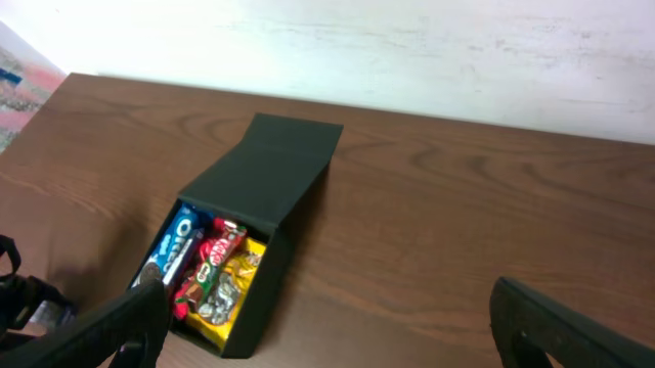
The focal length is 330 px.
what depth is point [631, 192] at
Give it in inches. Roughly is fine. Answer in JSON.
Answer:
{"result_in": 18}
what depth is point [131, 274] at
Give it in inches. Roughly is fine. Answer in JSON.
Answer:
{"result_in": 23}
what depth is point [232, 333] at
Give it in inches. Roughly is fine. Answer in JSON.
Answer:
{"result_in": 17}
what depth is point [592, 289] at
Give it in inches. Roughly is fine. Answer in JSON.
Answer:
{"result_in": 16}
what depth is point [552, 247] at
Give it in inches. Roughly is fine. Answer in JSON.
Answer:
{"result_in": 18}
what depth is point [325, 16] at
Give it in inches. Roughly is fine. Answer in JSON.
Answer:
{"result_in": 20}
